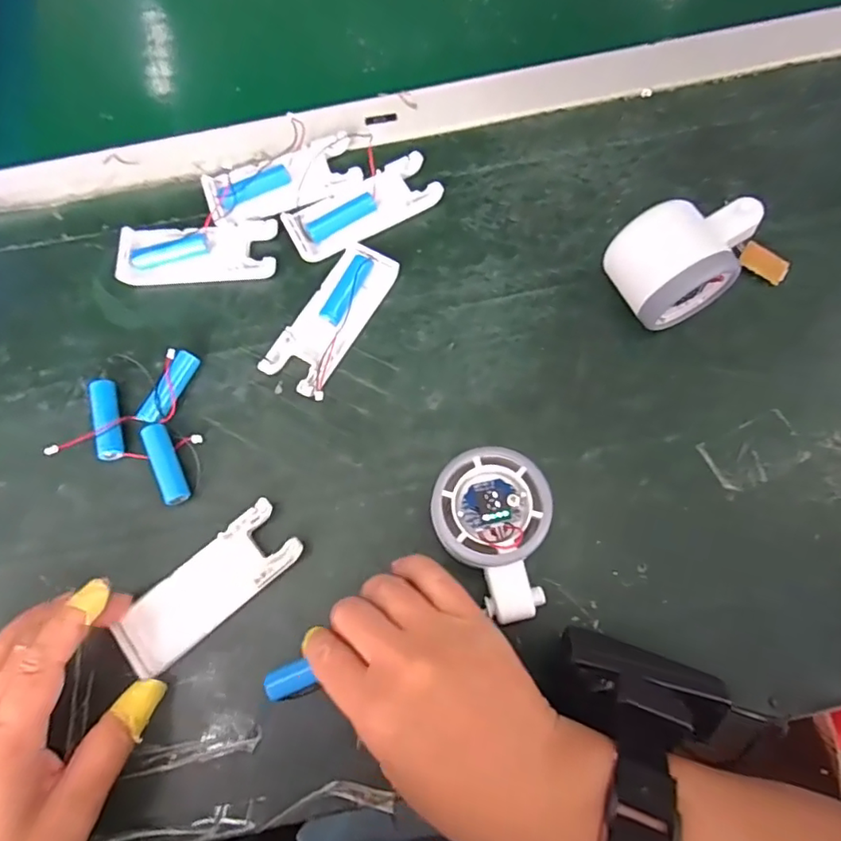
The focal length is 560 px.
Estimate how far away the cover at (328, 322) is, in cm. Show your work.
Endpoints: (381, 254), (296, 391)
True size ≈ 10.4 cm
Apparent size = √((381 − 296)² + (391 − 254)²) = 161 px
Distance from the camera = focal length × true size ÷ apparent size = 560 × 10.4 ÷ 161 = 36.2 cm
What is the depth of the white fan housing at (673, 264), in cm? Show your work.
Endpoints: (621, 296), (759, 200)
True size ≈ 10.1 cm
Apparent size = √((759 − 621)² + (296 − 200)²) = 168 px
Distance from the camera = focal length × true size ÷ apparent size = 560 × 10.1 ÷ 168 = 33.7 cm
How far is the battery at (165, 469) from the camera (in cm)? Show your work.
Endpoints: (150, 424), (179, 504)
True size ≈ 5.1 cm
Apparent size = √((179 − 150)² + (504 − 424)²) = 85 px
Distance from the camera = focal length × true size ÷ apparent size = 560 × 5.1 ÷ 85 = 33.6 cm
